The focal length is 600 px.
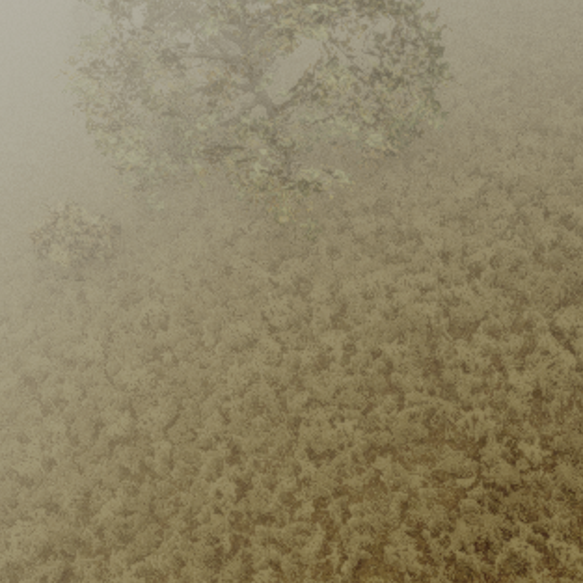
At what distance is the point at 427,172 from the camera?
17751 mm

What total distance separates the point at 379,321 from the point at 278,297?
2.97 m

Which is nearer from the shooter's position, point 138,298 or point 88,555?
point 88,555

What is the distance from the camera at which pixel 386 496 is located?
1131cm

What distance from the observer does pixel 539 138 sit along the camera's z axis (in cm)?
1775

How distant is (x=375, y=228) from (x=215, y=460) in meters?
7.28

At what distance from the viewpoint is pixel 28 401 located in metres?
14.8

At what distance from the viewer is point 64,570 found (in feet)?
38.9

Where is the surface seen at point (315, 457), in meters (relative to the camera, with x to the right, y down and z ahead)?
(0.43, 3.15, 12.31)

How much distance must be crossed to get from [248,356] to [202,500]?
341 cm

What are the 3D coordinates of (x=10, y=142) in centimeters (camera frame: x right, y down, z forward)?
(-1338, -711, 2677)

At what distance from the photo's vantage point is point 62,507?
1247 cm

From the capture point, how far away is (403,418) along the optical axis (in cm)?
1161

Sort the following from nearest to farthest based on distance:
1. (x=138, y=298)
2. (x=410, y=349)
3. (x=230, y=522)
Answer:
(x=230, y=522), (x=410, y=349), (x=138, y=298)

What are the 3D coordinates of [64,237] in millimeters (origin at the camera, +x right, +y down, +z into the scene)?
(-6624, -1618, 16852)

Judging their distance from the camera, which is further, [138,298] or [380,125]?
[138,298]

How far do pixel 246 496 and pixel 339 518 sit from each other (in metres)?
1.94

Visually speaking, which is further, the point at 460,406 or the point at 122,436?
the point at 122,436

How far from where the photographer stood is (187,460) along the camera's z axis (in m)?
12.8

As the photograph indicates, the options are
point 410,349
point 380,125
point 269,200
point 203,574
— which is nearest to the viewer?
point 203,574

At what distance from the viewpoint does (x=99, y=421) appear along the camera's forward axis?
14009 mm

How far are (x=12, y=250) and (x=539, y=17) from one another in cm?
2124

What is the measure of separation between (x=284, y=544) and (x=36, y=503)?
17.5ft
